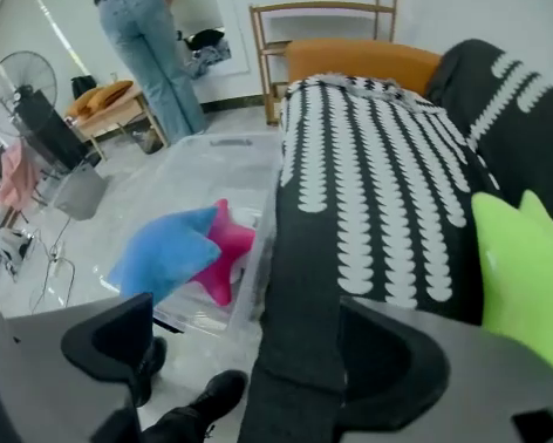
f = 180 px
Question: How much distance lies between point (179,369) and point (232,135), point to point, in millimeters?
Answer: ~884 millimeters

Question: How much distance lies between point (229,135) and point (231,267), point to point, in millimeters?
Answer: ~488 millimeters

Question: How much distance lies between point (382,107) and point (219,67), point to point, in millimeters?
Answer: ~1193 millimeters

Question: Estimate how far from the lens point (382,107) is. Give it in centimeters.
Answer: ~43.2 centimeters

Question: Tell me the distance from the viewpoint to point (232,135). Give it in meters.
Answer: ~0.618 meters

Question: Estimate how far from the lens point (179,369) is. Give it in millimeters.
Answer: ~460 millimeters

